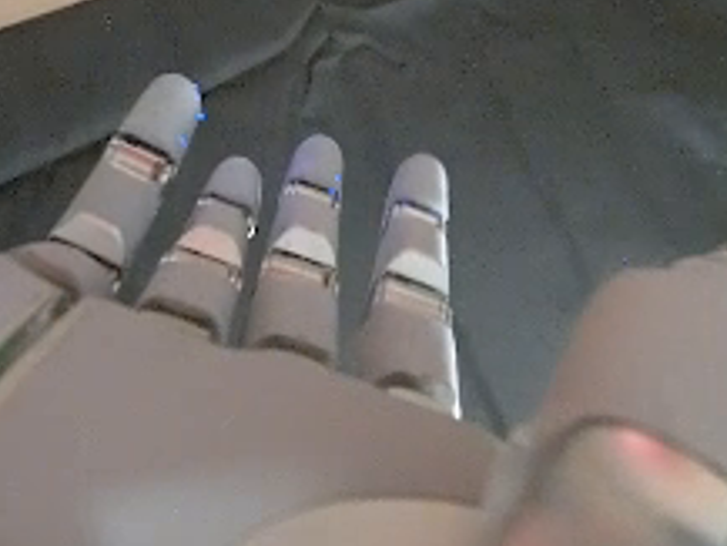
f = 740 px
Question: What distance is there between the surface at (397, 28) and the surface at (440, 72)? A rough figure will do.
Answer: roughly 4 centimeters

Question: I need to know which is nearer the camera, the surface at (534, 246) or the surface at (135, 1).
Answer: the surface at (135, 1)

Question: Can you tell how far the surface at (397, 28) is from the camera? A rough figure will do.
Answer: roughly 52 centimeters

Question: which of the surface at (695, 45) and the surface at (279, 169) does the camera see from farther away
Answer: the surface at (695, 45)

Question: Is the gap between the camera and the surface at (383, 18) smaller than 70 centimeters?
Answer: yes

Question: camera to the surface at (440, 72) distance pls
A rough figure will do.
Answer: roughly 53 centimeters

